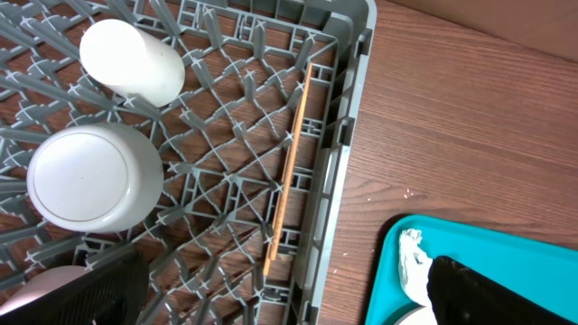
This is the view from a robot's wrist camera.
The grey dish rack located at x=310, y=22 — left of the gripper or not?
no
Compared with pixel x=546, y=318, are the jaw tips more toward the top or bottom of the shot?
top
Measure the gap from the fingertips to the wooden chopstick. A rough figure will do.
roughly 0.25 m
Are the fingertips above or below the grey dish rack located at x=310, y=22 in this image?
below
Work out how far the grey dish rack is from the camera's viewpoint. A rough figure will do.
roughly 0.37 m
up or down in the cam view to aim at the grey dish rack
up
